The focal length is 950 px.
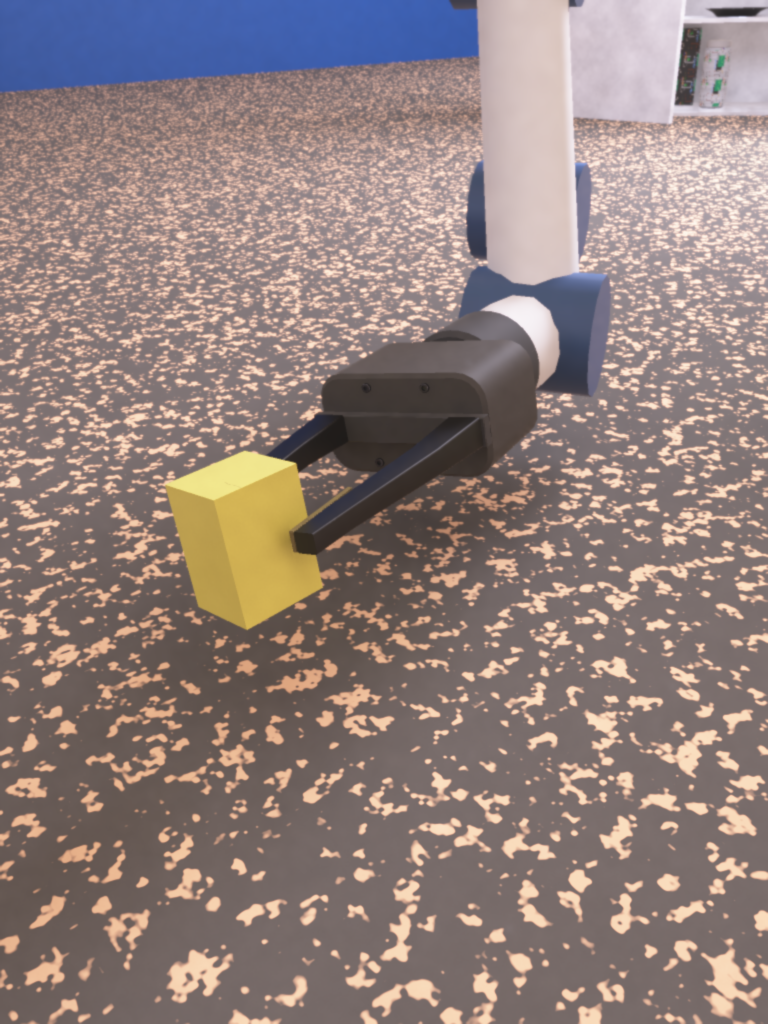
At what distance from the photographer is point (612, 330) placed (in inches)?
34.27

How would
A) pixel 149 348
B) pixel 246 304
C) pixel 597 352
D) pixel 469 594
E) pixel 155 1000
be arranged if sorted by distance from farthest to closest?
pixel 246 304, pixel 149 348, pixel 597 352, pixel 469 594, pixel 155 1000

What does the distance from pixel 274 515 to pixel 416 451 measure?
0.282ft

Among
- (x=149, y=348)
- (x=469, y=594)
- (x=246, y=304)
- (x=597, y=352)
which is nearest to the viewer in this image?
(x=469, y=594)

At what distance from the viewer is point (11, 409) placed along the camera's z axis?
737mm

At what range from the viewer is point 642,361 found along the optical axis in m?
0.797

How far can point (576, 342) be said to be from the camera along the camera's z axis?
0.578m

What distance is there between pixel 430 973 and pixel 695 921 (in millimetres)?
92

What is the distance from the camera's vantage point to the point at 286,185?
1576 mm

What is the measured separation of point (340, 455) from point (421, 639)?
114mm

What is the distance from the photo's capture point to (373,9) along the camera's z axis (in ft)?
13.498

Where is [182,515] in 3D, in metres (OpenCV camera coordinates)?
(-0.080, 0.001, 0.375)

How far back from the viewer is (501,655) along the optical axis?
0.450 m

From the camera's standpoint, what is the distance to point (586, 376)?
587 millimetres

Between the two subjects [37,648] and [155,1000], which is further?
[37,648]

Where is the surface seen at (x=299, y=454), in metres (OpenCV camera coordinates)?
(-0.041, -0.028, 0.462)

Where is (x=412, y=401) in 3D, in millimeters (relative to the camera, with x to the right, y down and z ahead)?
(14, -55, 475)

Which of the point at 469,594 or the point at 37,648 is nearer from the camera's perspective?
the point at 37,648

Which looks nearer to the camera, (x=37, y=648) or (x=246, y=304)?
(x=37, y=648)

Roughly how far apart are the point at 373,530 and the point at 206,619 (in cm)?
12.1

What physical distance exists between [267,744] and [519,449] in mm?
320

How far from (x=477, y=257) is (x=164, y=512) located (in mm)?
359

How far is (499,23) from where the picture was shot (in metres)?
0.599
